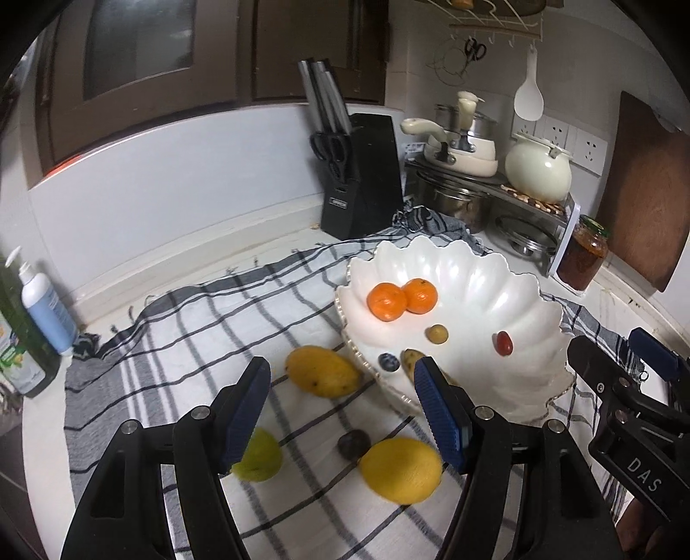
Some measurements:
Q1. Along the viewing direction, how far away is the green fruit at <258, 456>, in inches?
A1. 6.4 in or so.

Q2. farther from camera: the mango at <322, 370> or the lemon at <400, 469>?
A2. The mango sits farther back.

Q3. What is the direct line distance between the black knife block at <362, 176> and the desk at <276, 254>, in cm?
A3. Approximately 19.7 cm.

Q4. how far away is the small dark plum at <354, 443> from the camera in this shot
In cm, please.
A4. The small dark plum at <354, 443> sits about 19.4 cm away.

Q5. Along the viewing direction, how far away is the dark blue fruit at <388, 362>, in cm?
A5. I'd estimate 25.8 cm.

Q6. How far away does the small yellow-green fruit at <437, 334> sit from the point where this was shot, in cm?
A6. Depth: 28.5 cm.

